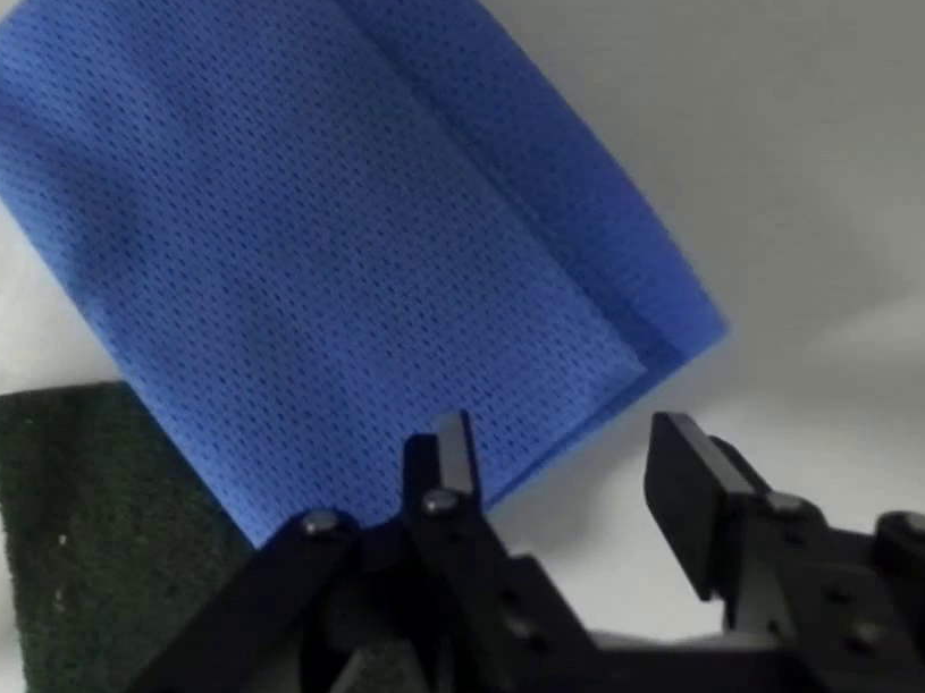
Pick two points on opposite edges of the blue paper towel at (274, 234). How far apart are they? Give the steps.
Actual size ≈ 13.9 cm
Opposite edges: (114, 353), (521, 53)
Size in the image = √((521 − 114)² + (353 − 53)²) = 506 px
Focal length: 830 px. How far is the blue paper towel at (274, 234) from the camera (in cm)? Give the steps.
Distance from the camera = focal length × actual size / size in the image = 830 × 13.9 / 506 = 22.8 cm
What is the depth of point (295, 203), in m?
0.23
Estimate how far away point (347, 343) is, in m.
0.23
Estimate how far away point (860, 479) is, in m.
0.24
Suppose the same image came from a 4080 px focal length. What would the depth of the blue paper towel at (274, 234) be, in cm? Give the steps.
Distance from the camera = focal length × actual size / size in the image = 4080 × 13.9 / 506 = 112.1 cm
